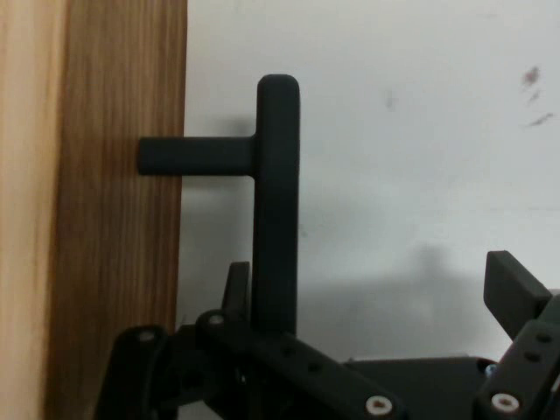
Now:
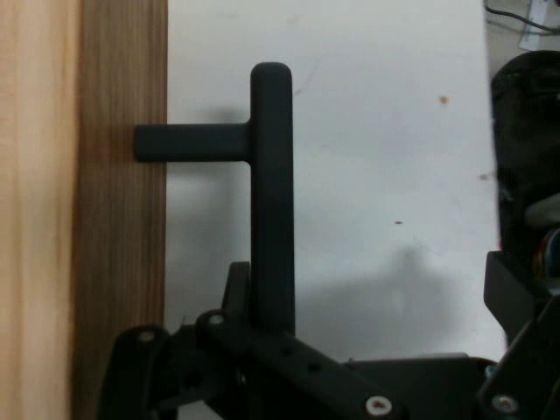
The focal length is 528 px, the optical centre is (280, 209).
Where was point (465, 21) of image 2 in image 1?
out of view
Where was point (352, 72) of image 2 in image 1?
out of view
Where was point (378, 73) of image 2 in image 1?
out of view
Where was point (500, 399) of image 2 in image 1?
on the gripper
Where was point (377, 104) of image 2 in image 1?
out of view
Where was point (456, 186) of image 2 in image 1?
out of view
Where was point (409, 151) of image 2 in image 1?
out of view
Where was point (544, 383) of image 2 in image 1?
on the gripper
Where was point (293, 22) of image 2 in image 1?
out of view
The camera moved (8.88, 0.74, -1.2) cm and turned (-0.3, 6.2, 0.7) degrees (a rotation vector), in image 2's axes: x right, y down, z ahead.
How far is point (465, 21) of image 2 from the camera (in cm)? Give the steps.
In image 1: out of view, so can't triangulate
Depth by eye ≈ 25.0 cm
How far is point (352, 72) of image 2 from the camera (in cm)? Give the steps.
In image 1: out of view, so can't triangulate
Depth by eye ≈ 24.7 cm
